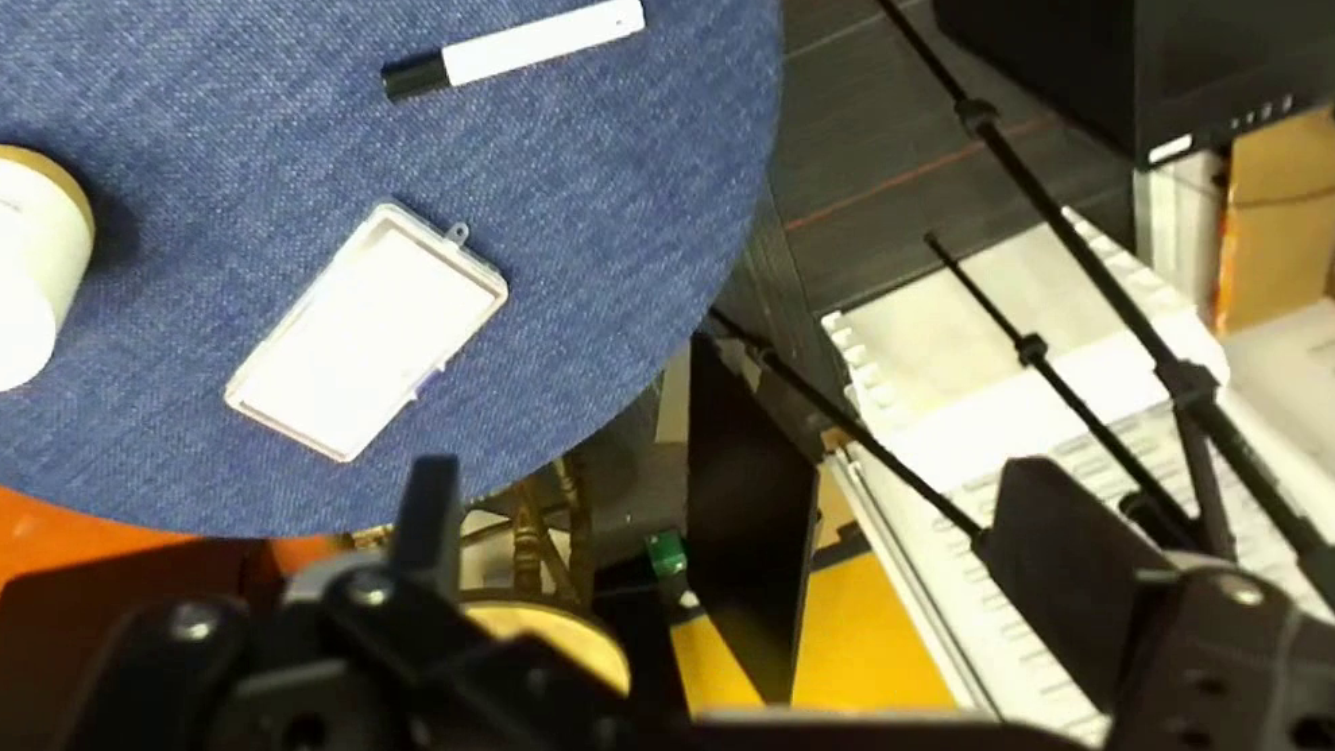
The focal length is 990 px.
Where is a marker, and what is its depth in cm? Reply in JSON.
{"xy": [604, 22], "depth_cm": 52.8}
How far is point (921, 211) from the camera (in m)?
1.615
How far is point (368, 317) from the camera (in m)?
0.600
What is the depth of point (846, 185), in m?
1.567
